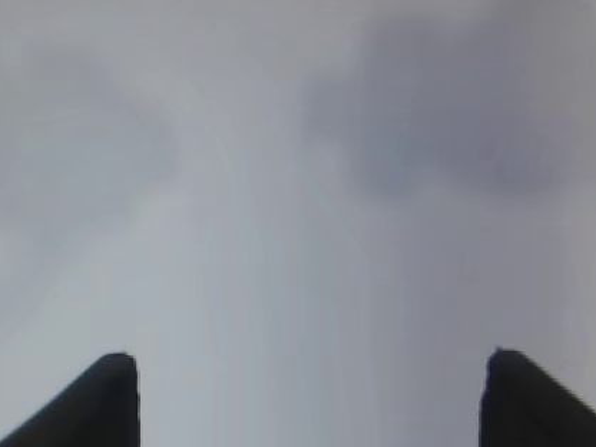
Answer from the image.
Checking: how far is the spot at pixel (x=411, y=50) from my camera right now? Roughly is fine. Use a full sentence.
In this image, the depth of the spot at pixel (x=411, y=50) is roughly 26 cm.
How far away from the viewer does the spot at pixel (x=356, y=305) sit? Roughly is fine. Use a full sentence.
The picture puts the spot at pixel (x=356, y=305) at a depth of 27 cm.
distance from camera to the spot at pixel (x=298, y=386)? Roughly is fine. Use a full sentence.
Measured from the camera, the spot at pixel (x=298, y=386) is 27 cm away.
Estimate how far from the lens the spot at pixel (x=23, y=295) is. Roughly is fine. Use a full sentence.
The camera is separated from the spot at pixel (x=23, y=295) by 26 cm.
From the camera, how far is the spot at pixel (x=292, y=85)? Roughly is fine. Use a full sentence.
Seen from the camera, the spot at pixel (x=292, y=85) lies at a depth of 26 cm.
How far away from the viewer does the spot at pixel (x=290, y=19) sit? Roughly is fine. Use a full sentence.
The estimated depth of the spot at pixel (x=290, y=19) from the camera is 26 cm.
In this picture, how far from the camera is the spot at pixel (x=20, y=441)? Roughly is fine. Use a full sentence.
The z-distance from the camera to the spot at pixel (x=20, y=441) is 9 cm.
